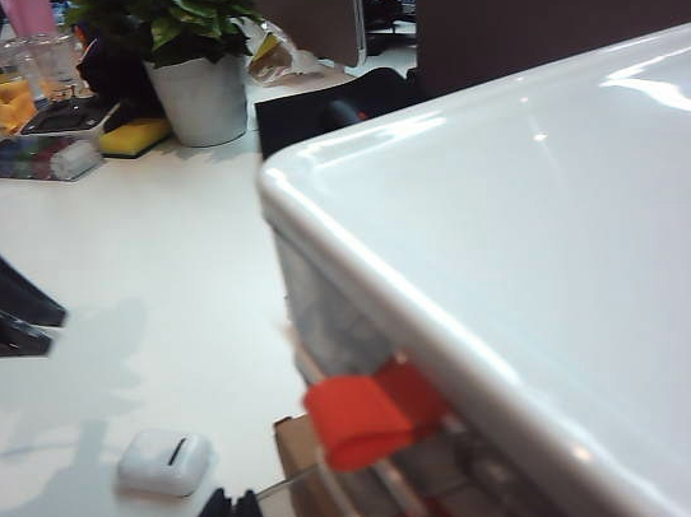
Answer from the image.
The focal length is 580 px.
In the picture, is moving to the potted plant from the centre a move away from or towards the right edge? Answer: away from
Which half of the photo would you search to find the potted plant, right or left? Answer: left
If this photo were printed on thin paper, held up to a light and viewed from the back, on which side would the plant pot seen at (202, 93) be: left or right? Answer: right
